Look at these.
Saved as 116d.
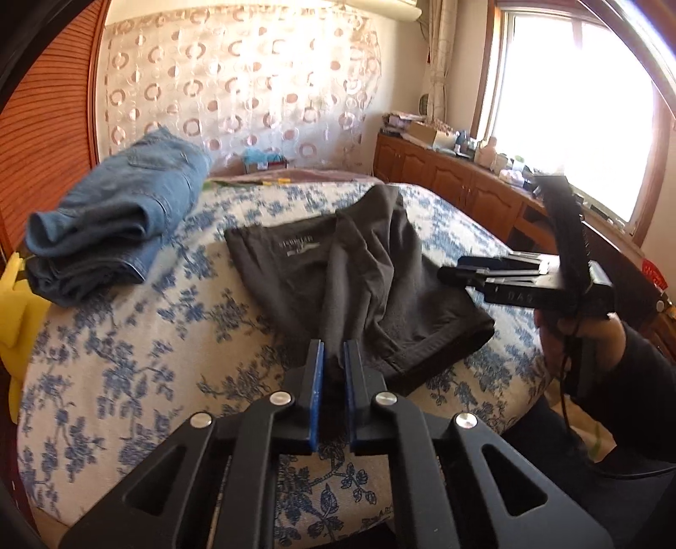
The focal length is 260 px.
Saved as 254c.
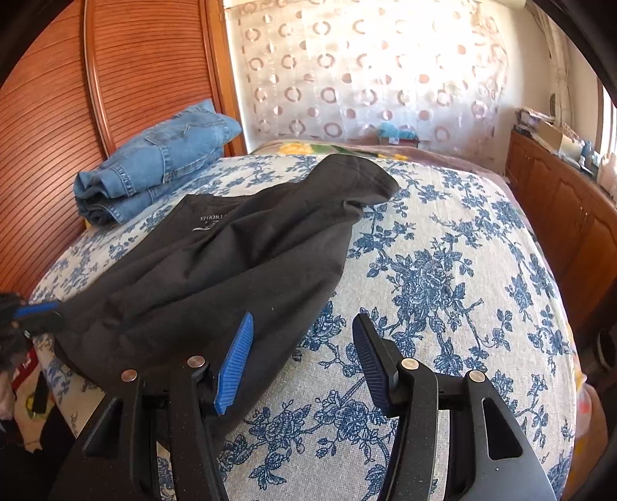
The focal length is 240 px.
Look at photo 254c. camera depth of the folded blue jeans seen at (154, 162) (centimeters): 26.8
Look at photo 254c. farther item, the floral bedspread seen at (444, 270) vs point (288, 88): point (288, 88)
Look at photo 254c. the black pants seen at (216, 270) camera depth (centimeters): 17.1
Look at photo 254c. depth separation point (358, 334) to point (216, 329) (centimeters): 3.6
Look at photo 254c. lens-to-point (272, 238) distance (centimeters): 17.2
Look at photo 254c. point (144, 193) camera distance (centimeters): 29.4
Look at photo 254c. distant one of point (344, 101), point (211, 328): point (344, 101)
